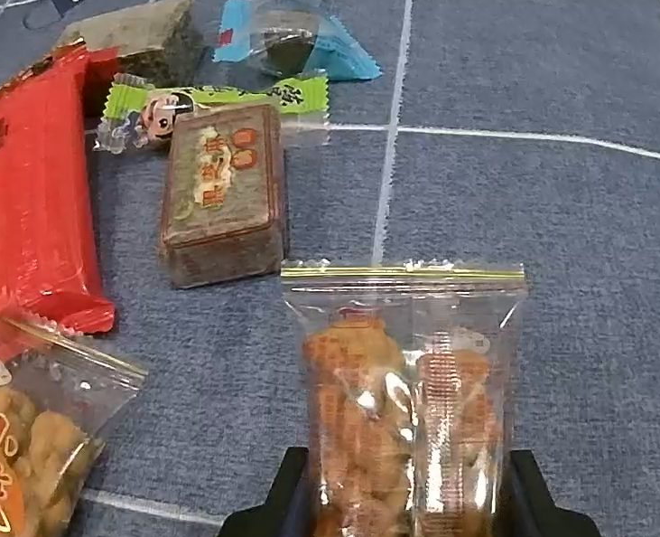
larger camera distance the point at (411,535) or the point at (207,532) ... The point at (207,532).
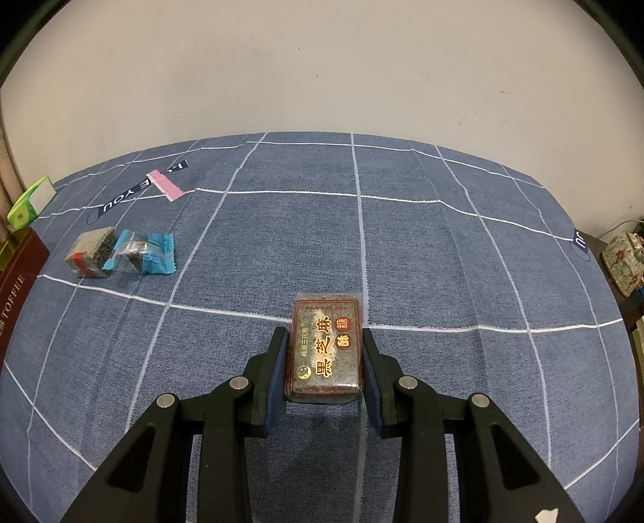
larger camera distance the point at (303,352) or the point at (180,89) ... The point at (180,89).
